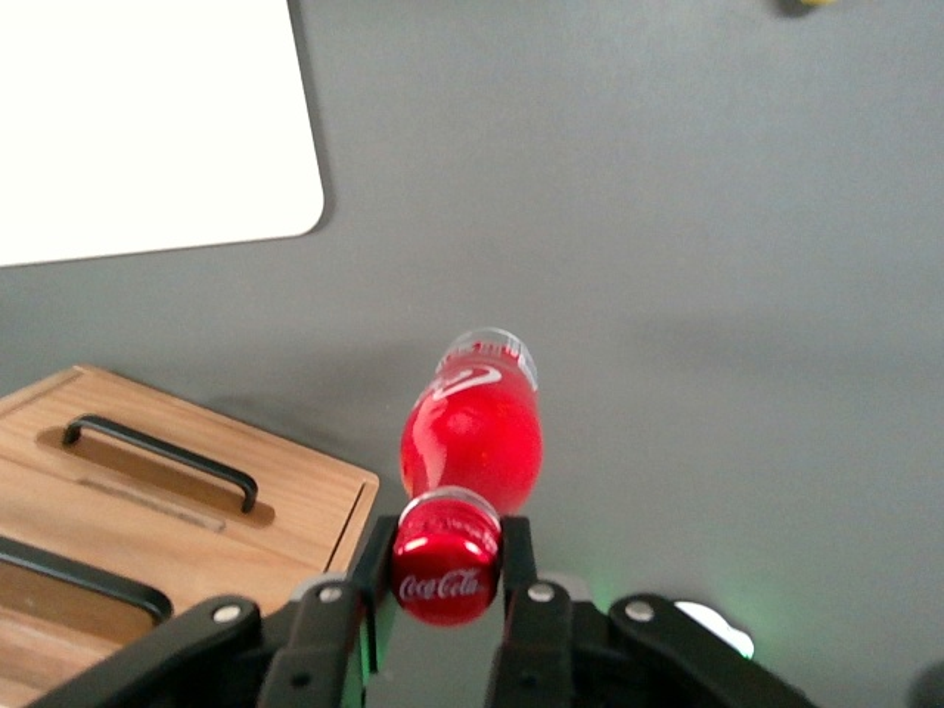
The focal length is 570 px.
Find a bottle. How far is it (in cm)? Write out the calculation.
Location: (469, 446)
Endpoints: (402, 471), (534, 482)
Size in the image = sqrt((534 - 402)^2 + (482 - 471)^2) = 132 px
Actual size ≈ 4.5 cm
Depth = focal length * actual size / size in the image = 570 * 4.5 / 132 = 19.4 cm
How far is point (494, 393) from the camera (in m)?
0.203
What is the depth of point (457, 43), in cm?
48.2
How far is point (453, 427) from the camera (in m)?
0.189
